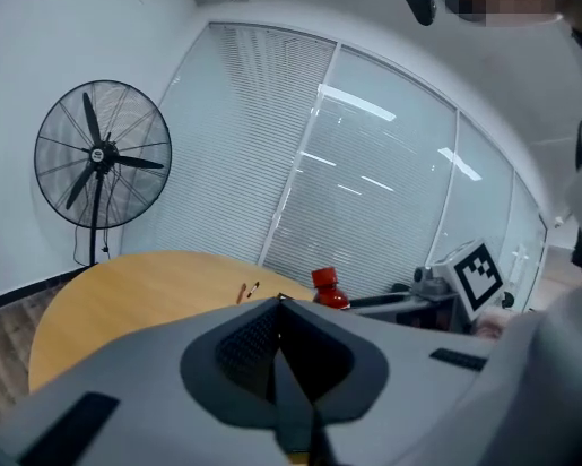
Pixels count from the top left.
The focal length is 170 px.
Seen from the camera, the surface at (172, 102) lies at a depth of 84.3 cm.
Subtracting the depth of the surface at (312, 307) from that of the surface at (330, 284) gives 9.7 cm.
Between the surface at (179, 293) and the surface at (357, 302), the greater distance from the camera belongs to the surface at (179, 293).
The vector from the surface at (330, 284) to the surface at (312, 307) has a length of 10.4 cm.
Relative to the camera, the surface at (372, 224) sits at a depth of 103.0 cm.
The depth of the surface at (123, 240) is 98.0 cm.
From the surface at (372, 224) to the surface at (357, 302) it is 91.7 cm.
